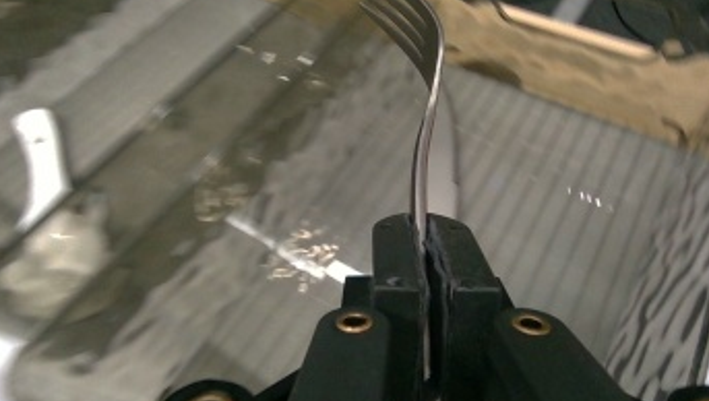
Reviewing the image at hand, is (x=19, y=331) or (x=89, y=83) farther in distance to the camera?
(x=89, y=83)

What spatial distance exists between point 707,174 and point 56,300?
28.4cm

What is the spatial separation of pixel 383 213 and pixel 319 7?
0.17 metres

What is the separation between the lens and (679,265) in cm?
14.9

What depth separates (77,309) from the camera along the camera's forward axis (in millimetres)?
208

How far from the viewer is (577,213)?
0.687ft

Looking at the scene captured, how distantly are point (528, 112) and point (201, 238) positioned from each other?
18.4 centimetres

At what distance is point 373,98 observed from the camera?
25.8cm

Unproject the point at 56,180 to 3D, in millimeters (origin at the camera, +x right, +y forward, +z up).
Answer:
(-160, 247, 10)

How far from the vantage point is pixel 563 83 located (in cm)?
24.8

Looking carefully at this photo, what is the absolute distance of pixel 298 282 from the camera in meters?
0.20

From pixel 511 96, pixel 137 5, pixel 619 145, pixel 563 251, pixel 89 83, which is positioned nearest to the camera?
pixel 563 251

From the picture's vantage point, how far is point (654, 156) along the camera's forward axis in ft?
0.73

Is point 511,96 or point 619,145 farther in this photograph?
point 511,96

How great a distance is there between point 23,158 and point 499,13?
28.4cm

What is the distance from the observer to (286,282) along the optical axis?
20.5 centimetres

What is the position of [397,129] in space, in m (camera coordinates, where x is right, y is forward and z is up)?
(0.024, 0.248, 0.039)
